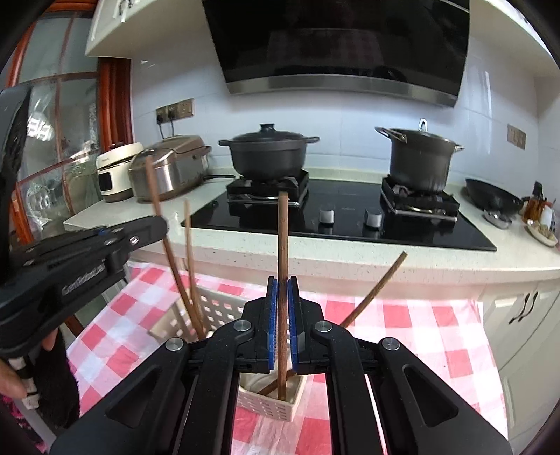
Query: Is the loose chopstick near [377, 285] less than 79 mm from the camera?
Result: No.
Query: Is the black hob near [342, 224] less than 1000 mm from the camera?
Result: Yes.
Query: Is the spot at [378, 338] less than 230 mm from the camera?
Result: No.
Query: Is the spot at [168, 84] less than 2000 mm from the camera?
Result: Yes.
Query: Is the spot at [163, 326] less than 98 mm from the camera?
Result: No.
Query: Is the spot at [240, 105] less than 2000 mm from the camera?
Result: Yes.
